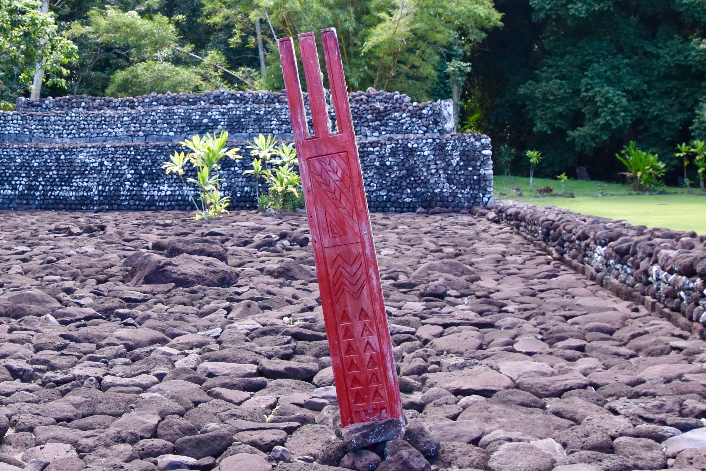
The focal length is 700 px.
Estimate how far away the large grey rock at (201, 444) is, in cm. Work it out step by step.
Edges: (175, 451), (233, 440)
Actual span ≈ 28.1 cm
Span in pixels = √((233 − 175)² + (451 − 440)²) = 59 px
Depth = focal length × actual span / span in pixels = 700 × 28.1 / 59 = 333.4 cm
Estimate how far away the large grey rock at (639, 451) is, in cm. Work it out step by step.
Edges: (613, 452), (667, 458)
Actual span ≈ 24.4 cm
Span in pixels = √((667 − 613)² + (458 − 452)²) = 54 px
Depth = focal length × actual span / span in pixels = 700 × 24.4 / 54 = 316.3 cm
